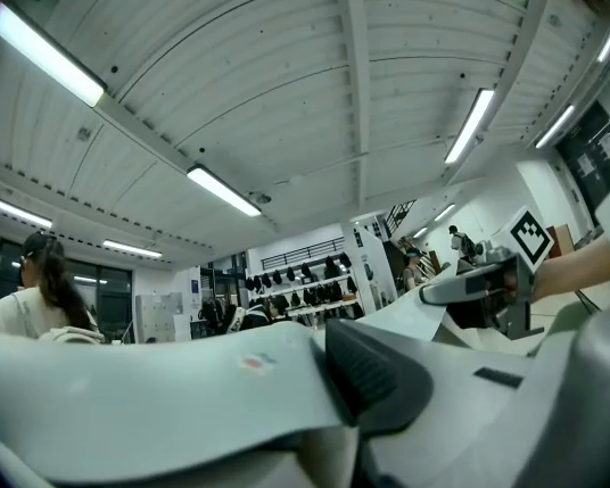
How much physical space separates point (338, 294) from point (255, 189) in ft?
6.958

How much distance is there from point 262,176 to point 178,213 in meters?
1.622

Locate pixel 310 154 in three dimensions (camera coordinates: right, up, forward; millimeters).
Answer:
(60, 1143, 2014)

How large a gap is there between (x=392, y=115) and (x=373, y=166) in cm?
92.3

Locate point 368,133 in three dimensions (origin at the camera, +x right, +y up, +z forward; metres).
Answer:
(0.674, 1.189, 1.574)

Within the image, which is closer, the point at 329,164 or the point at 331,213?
the point at 329,164

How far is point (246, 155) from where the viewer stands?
5.953 feet

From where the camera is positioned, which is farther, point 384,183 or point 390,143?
point 384,183

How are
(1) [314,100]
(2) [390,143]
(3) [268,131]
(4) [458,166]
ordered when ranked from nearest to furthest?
(1) [314,100], (3) [268,131], (2) [390,143], (4) [458,166]

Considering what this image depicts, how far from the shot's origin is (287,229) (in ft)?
12.703

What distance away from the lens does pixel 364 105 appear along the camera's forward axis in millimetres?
1238

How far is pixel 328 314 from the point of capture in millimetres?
2689

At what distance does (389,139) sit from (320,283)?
242.2cm

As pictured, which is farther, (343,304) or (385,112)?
(343,304)

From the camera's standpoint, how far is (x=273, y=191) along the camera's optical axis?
2.632 meters

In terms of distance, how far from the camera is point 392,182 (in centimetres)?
293.9

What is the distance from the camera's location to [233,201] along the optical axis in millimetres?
2012

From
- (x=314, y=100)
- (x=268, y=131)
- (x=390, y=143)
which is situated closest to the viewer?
(x=314, y=100)

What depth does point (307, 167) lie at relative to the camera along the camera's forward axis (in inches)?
88.37

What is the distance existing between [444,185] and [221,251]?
216.77 inches

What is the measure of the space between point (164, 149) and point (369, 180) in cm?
292.5

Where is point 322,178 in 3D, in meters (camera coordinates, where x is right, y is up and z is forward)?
(0.270, 1.026, 2.534)

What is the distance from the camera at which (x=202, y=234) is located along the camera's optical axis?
3.446 m
